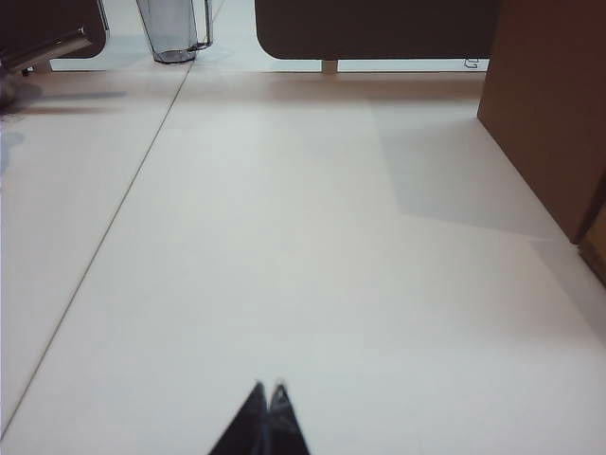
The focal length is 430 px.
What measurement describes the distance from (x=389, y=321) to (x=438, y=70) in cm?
49.7

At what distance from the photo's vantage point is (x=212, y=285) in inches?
11.33

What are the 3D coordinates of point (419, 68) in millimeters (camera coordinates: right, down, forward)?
(162, -238, 643)

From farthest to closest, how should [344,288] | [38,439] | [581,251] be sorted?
[581,251], [344,288], [38,439]

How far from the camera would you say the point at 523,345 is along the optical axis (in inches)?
9.93

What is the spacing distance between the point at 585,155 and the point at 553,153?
4.4 cm

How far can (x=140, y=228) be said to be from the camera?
13.18 inches

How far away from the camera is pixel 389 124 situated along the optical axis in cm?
49.0

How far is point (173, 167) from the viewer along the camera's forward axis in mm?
410

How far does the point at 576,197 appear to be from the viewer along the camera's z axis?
0.322 m

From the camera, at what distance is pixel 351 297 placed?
0.281 metres

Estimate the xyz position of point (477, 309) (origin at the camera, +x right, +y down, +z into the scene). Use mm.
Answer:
(106, 51, 274)

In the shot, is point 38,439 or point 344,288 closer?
point 38,439

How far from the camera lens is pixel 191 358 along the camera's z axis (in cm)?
24.3

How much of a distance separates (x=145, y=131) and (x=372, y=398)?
37.7 cm

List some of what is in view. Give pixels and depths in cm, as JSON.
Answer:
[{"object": "cup", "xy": [176, 29], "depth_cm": 61.5}, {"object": "brown box wall", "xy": [548, 103], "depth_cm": 35.6}]

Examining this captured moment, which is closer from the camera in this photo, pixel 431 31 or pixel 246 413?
pixel 246 413
